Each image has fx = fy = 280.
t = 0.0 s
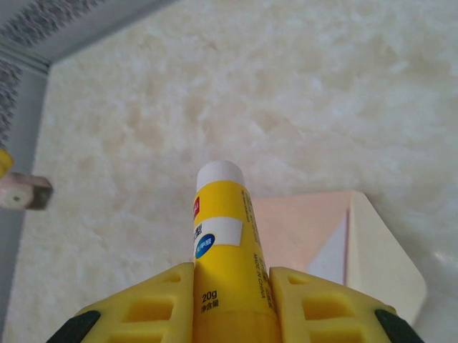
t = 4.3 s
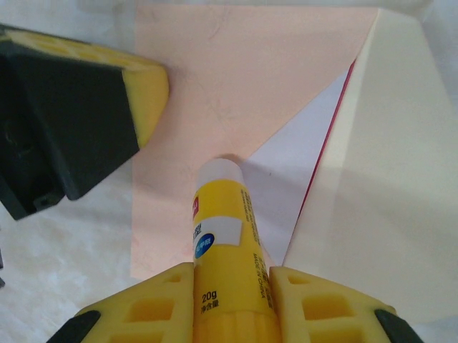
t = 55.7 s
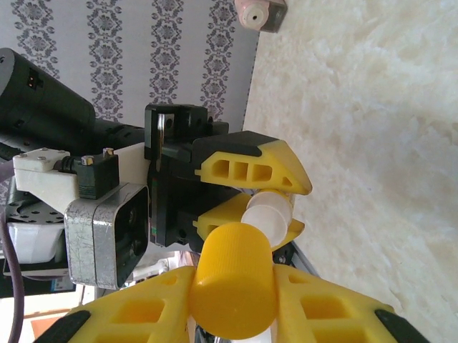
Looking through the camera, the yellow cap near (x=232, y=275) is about 73 mm away.
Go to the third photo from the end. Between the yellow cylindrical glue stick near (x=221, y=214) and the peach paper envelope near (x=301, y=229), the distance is 213 mm.
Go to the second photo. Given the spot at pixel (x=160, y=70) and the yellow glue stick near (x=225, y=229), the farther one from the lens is the spot at pixel (x=160, y=70).
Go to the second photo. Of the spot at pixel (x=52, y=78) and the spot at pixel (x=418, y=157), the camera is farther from the spot at pixel (x=418, y=157).
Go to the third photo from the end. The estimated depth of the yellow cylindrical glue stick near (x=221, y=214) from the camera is 103 mm.
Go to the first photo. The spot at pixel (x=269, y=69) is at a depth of 355 mm.
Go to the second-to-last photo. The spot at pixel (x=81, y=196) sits 116 mm from the camera.
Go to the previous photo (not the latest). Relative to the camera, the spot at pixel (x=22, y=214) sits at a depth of 110 mm.
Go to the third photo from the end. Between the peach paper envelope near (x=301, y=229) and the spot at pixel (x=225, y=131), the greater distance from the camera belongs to the spot at pixel (x=225, y=131).
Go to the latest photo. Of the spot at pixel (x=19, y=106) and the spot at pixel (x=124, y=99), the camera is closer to the spot at pixel (x=19, y=106).
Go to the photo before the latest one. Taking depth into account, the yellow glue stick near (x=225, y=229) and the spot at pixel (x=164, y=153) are 74 mm apart.
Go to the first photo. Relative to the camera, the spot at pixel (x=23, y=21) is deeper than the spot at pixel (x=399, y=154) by 352 mm.
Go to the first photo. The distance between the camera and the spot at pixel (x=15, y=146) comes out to 701 mm.
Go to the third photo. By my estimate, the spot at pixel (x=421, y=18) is 291 mm from the camera.
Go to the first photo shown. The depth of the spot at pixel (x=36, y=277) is 565 mm.
